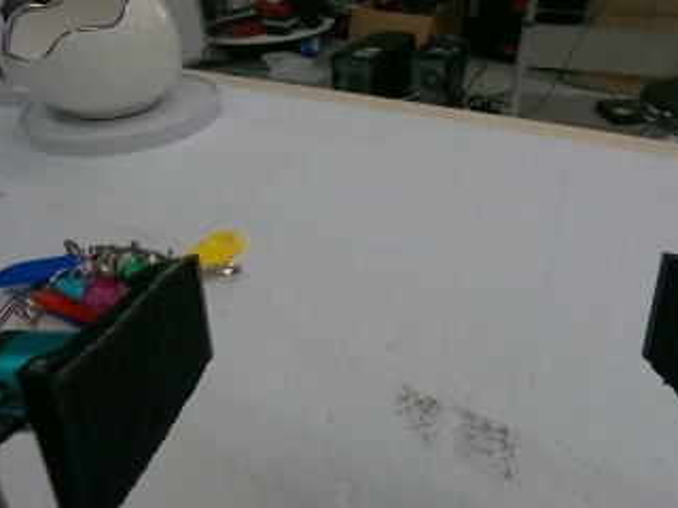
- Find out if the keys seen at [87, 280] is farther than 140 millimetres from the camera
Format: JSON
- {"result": true}
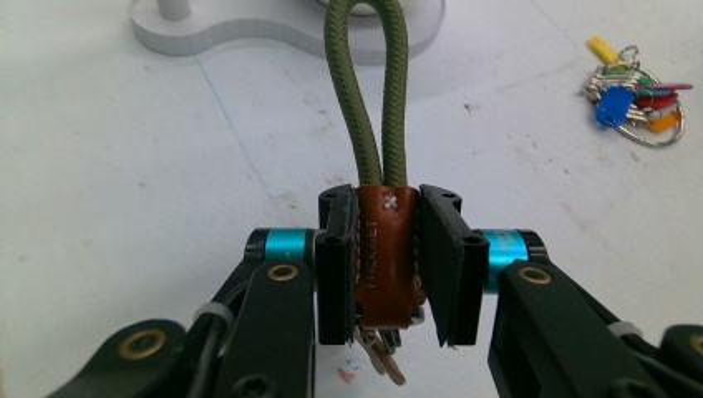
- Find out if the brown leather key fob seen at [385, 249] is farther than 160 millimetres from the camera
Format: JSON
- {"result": false}
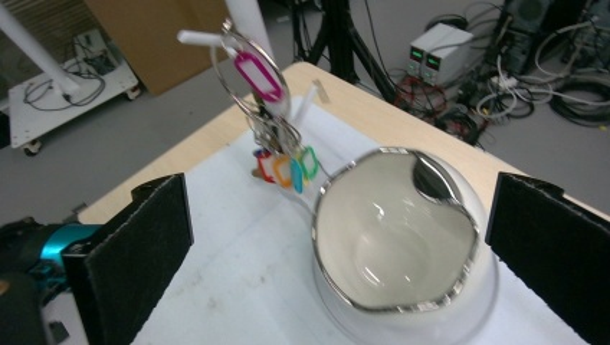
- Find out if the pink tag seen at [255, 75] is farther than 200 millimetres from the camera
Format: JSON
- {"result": true}
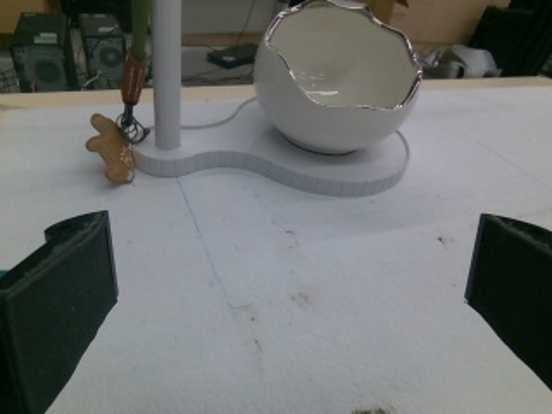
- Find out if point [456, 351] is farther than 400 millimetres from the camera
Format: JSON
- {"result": false}
